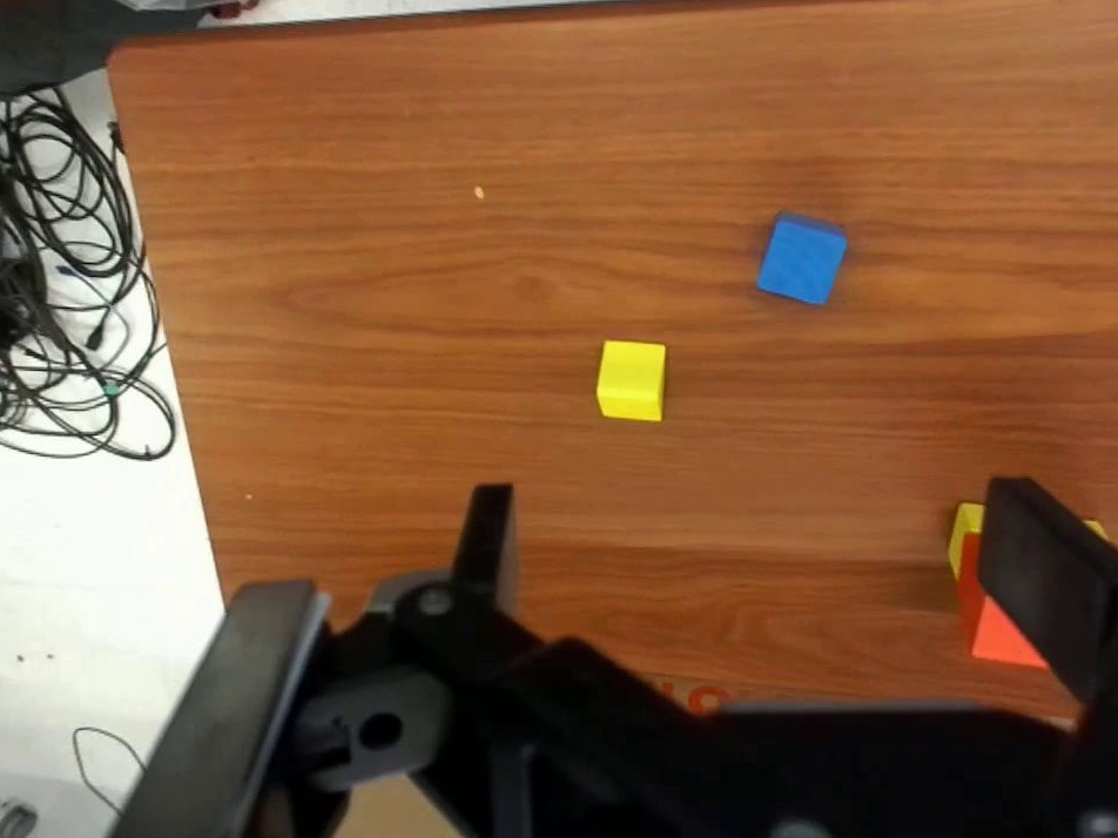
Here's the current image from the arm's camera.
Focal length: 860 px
Which way do you tap the orange block at <996, 640>, left or right in this view, to open the gap between it and the blue cube at <808, 243>?
right
If someone blew on the orange block at <996, 640> from the side facing the middle of the photo, which way would it drift in the image, left or right?
right
Scanning this photo from bottom to top, which do you reach first, the blue cube at <808, 243> or the orange block at <996, 640>?
the orange block
Someone sees this photo reflected in a mirror. Which half, left or right, should they look at to find the blue cube at <808, 243>?
left
Suppose the image is a map with north at the top. Is the orange block at <996, 640> north of the blue cube at <808, 243>?
no
